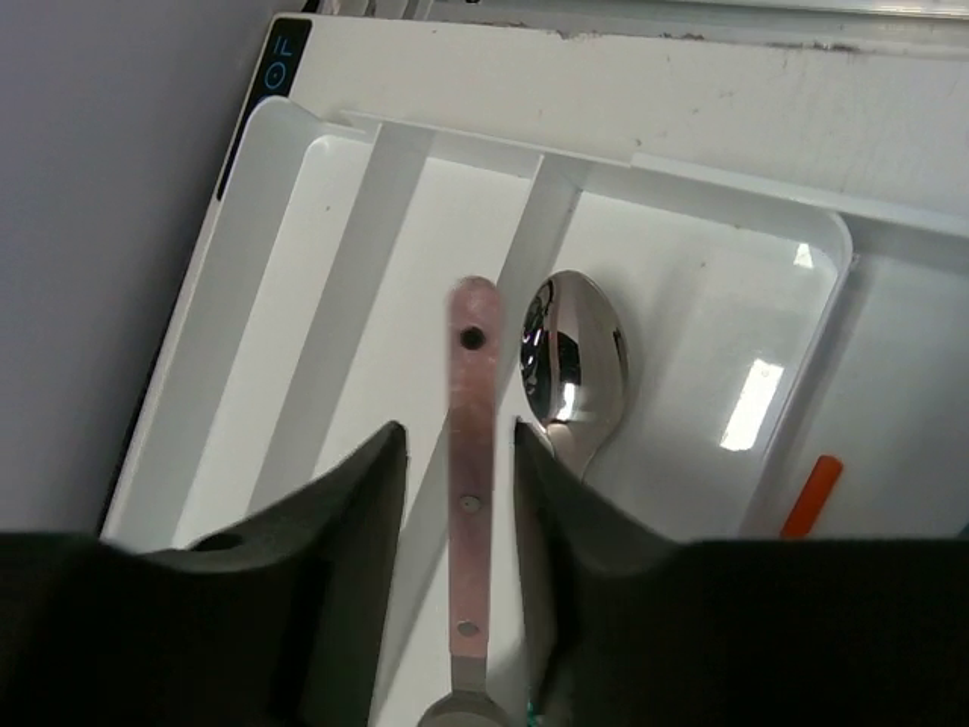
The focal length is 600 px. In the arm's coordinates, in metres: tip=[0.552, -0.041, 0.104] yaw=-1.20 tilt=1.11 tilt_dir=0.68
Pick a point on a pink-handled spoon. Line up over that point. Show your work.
Pink-handled spoon: at (473, 377)
Going straight down, the gripper lands at: (584, 443)
Offset right in the picture ≈ 0.019 m (as if seen from straight overhead; perspective puts the point's pixel left of the landing spot)
Offset up in the picture ≈ 0.012 m
Picture right, in the arm's axes = (cos(yaw), sin(yaw)) = (cos(-1.20), sin(-1.20)) = (0.362, -0.932)
Picture up, in the arm's axes = (-sin(yaw), cos(yaw)) = (0.932, 0.362)
Move = offset right · picture right + offset up · picture up = 0.019 · (0.362, -0.932) + 0.012 · (0.932, 0.362) = (0.018, -0.013) m
New position = tip + move = (0.552, -0.041) + (0.018, -0.013) = (0.570, -0.054) m
Distance to move = √(0.018² + (-0.013)²) = 0.022 m
Lined up already (within 0.02 m)? 0.022 ≥ 0.02, so no
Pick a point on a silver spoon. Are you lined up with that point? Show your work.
Silver spoon: at (573, 356)
Going straight down, the gripper lands at: (584, 443)
Offset right in the picture ≈ 0.006 m
Offset up in the picture ≈ 0.029 m
Picture right, in the arm's axes = (cos(yaw), sin(yaw)) = (cos(-1.20), sin(-1.20)) = (0.362, -0.932)
Picture up, in the arm's axes = (-sin(yaw), cos(yaw)) = (0.932, 0.362)
Move = offset right · picture right + offset up · picture up = 0.006 · (0.362, -0.932) + 0.029 · (0.932, 0.362) = (0.029, 0.005) m
New position = tip + move = (0.552, -0.041) + (0.029, 0.005) = (0.581, -0.036) m
Distance to move = √(0.029² + 0.005²) = 0.029 m
Lined up (within 0.02 m)? 0.029 ≥ 0.02, so no
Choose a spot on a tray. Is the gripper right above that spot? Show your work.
Tray: at (697, 303)
Going straight down, the gripper lands at: (584, 443)
Offset right in the picture ≈ 0.041 m
Offset up in the picture ≈ 0.048 m
Picture right, in the arm's axes = (cos(yaw), sin(yaw)) = (cos(-1.20), sin(-1.20)) = (0.362, -0.932)
Picture up, in the arm's axes = (-sin(yaw), cos(yaw)) = (0.932, 0.362)
Move = offset right · picture right + offset up · picture up = 0.041 · (0.362, -0.932) + 0.048 · (0.932, 0.362) = (0.060, -0.021) m
New position = tip + move = (0.552, -0.041) + (0.060, -0.021) = (0.612, -0.062) m
Distance to move = √(0.060² + (-0.021)²) = 0.064 m
Lined up (within 0.02 m)? 0.064 ≥ 0.02, so no
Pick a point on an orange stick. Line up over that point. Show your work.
Orange stick: at (813, 496)
Going straight down, the gripper lands at: (584, 443)
Offset right in the picture ≈ 0.074 m
Offset up in the picture ≈ -0.016 m
Picture right, in the arm's axes = (cos(yaw), sin(yaw)) = (cos(-1.20), sin(-1.20)) = (0.362, -0.932)
Picture up, in the arm's axes = (-sin(yaw), cos(yaw)) = (0.932, 0.362)
Move = offset right · picture right + offset up · picture up = 0.074 · (0.362, -0.932) + (-0.016) · (0.932, 0.362) = (0.012, -0.075) m
New position = tip + move = (0.552, -0.041) + (0.012, -0.075) = (0.564, -0.116) m
Distance to move = √(0.012² + (-0.075)²) = 0.076 m
Lined up already (within 0.02 m)? 0.076 ≥ 0.02, so no
